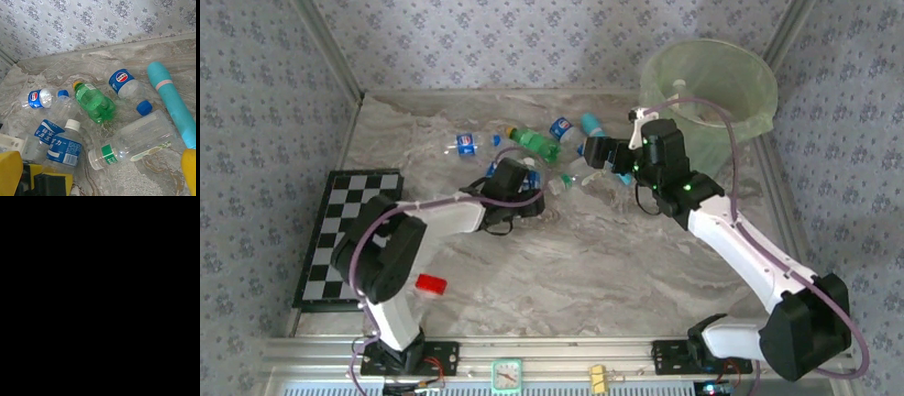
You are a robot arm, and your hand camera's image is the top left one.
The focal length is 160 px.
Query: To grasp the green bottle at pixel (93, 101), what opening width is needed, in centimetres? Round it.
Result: 5 centimetres wide.
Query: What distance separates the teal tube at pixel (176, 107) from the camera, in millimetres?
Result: Roughly 304 millimetres.
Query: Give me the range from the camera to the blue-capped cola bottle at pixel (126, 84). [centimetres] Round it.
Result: I'd say 35 centimetres.
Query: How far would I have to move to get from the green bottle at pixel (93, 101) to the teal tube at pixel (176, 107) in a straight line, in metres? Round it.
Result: Roughly 0.17 metres.
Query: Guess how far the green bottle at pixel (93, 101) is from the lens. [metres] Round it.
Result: It's 0.36 metres away.
